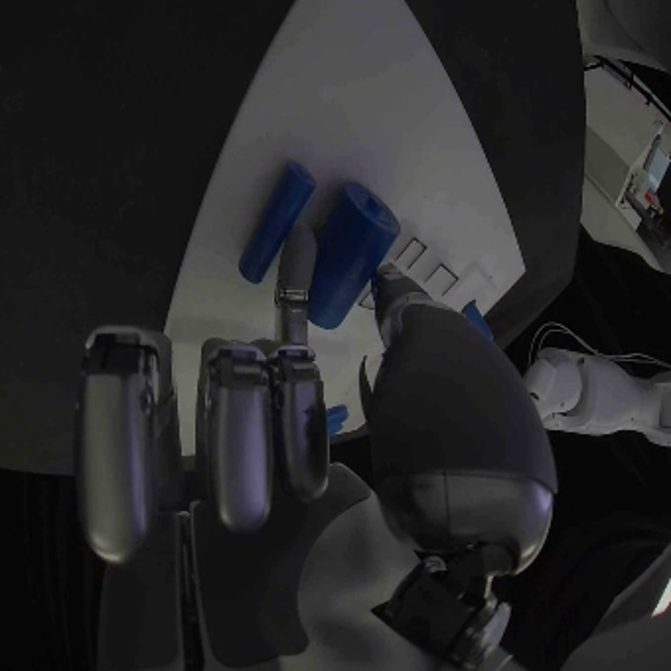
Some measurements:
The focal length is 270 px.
[request] Depth of the surface at (113, 158) from the viewer (cm)?
[reply] 7.3 centimetres or so.
[request] Quick one: depth of the thicker blue cylinder located at (348, 253) (cm)?
[reply] Maybe 12.2 centimetres.
[request] Give me the range from the camera to the surface at (346, 188). In cm, please.
[reply] The surface at (346, 188) sits about 11.8 centimetres away.
[request] How far is the surface at (454, 87) from me, looking through this camera (cm)?
[reply] Depth: 10.7 centimetres.
[request] the thinner blue cylinder located at (275, 222) further than 6 centimetres from cam
[reply] Yep.
[request] what's the real distance the surface at (212, 237) to the thinner blue cylinder located at (275, 222)
In cm, please.
[reply] Roughly 3.3 centimetres.
[request] What's the straight distance from the surface at (454, 87) over to the thicker blue cylinder located at (348, 253) (cm)?
[reply] Best guess: 9.4 centimetres.
[request] please estimate depth for the surface at (411, 192)
In cm, please.
[reply] That's 14.6 centimetres.
